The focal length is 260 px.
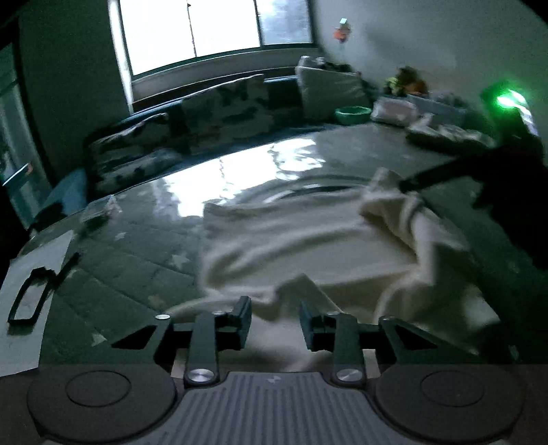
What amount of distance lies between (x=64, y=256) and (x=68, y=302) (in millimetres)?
117

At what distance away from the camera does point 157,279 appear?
24.7 cm

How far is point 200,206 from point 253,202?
7.9 centimetres

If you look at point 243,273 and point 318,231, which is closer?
point 243,273

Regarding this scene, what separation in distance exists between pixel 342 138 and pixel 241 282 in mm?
427

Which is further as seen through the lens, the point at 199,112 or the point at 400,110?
the point at 199,112

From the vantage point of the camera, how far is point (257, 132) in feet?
5.163

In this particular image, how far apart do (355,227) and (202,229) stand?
0.182m

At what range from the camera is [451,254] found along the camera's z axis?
17.9cm

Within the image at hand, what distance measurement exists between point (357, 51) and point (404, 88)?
0.707 meters

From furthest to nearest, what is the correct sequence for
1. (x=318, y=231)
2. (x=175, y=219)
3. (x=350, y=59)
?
(x=350, y=59) > (x=175, y=219) > (x=318, y=231)

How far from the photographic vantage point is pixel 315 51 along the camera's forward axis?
2.224 m

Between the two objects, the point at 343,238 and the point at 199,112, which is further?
the point at 199,112

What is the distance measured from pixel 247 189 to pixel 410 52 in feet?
6.578

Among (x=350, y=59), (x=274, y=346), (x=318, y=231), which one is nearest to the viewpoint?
(x=274, y=346)

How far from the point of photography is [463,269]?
0.178 meters

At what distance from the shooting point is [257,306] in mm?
181

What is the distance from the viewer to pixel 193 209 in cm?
34.7

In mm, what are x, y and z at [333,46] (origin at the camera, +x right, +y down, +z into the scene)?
(597, -2050, 2040)

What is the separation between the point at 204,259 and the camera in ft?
0.864

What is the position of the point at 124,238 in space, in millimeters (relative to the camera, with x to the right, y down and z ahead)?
(-215, -4, 315)

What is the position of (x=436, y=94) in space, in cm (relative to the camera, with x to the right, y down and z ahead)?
(100.5, -92.1, 116.3)

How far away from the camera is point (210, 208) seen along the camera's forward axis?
1.122ft
